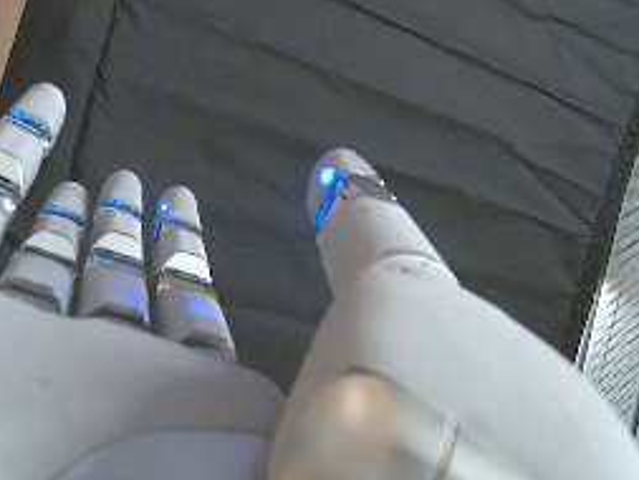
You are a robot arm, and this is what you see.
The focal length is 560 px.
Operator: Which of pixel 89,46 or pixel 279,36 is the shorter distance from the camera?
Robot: pixel 89,46
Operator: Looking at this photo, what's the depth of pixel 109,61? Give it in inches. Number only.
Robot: 22.6
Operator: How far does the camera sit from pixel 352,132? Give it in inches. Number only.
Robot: 28.8
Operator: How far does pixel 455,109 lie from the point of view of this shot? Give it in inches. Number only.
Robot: 31.3
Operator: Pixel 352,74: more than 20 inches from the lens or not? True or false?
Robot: True
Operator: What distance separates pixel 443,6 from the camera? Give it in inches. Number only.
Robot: 30.3
